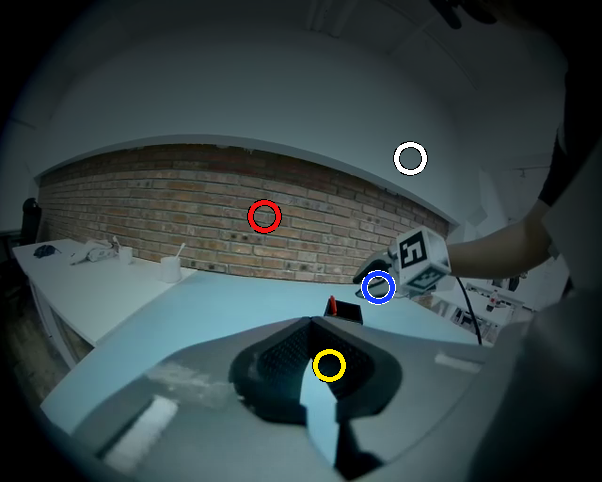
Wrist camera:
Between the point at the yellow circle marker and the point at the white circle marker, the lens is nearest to the point at the yellow circle marker.
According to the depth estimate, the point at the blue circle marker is 26.3 cm from the camera.
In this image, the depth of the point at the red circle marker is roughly 69.2 cm.
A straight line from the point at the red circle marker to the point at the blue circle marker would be 59.7 cm long.
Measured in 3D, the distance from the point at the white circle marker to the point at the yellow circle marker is 109.7 cm.
